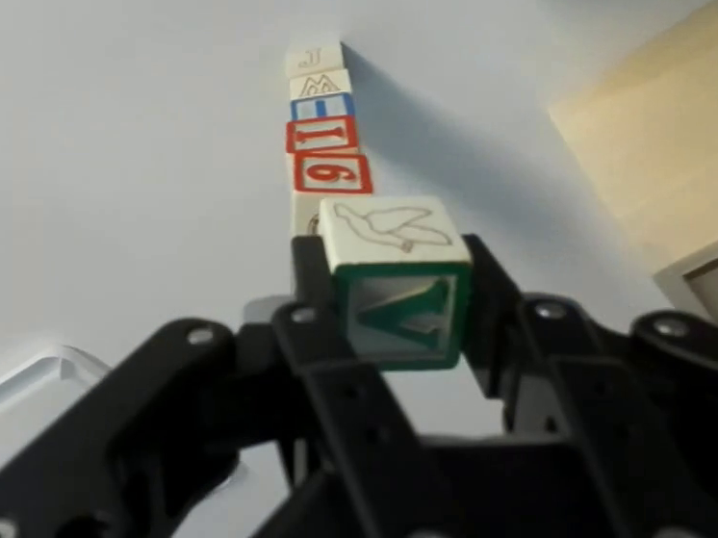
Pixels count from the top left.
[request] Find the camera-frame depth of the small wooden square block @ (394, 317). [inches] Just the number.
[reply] 5.9
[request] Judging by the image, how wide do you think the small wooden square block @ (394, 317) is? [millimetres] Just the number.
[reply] 28
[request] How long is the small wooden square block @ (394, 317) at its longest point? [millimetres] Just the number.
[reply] 40
